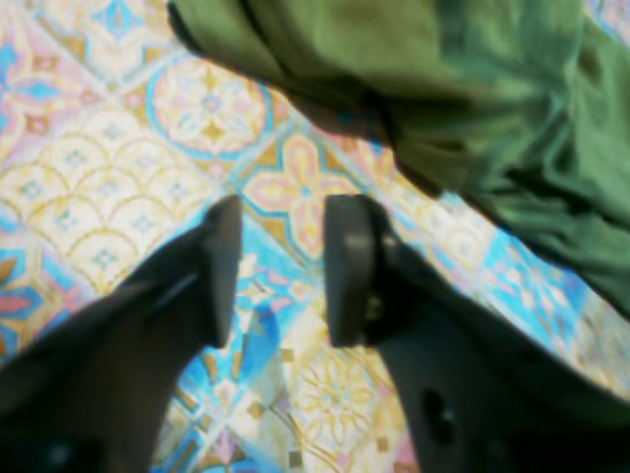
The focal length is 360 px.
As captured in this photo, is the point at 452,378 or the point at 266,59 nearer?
the point at 452,378

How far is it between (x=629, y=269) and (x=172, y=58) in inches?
15.56

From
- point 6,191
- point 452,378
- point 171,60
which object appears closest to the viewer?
point 452,378

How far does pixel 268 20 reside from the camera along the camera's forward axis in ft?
0.771

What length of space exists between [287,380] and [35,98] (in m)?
0.220

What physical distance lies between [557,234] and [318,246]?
0.200 m

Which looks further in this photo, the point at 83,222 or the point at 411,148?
the point at 411,148

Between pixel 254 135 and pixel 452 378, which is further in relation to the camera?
pixel 254 135

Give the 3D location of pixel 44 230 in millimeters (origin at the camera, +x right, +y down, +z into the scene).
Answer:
(-143, -3, 179)

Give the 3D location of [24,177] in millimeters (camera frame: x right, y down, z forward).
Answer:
(-158, -32, 184)

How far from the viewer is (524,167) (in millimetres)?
274

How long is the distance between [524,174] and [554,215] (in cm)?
4.3

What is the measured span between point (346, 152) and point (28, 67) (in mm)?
210

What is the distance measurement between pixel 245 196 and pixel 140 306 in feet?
0.535

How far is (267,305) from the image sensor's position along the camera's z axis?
8.19 inches

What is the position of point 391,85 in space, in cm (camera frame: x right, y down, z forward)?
(5.0, -9.9, 23.7)

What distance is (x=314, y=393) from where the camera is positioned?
200 mm

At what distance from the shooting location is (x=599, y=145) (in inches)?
12.77

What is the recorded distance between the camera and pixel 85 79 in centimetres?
21.5

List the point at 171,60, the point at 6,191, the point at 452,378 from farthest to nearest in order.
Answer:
the point at 171,60
the point at 6,191
the point at 452,378

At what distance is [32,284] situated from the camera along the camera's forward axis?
170 millimetres

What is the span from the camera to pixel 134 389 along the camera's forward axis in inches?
2.69

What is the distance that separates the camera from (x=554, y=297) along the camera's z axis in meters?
0.286
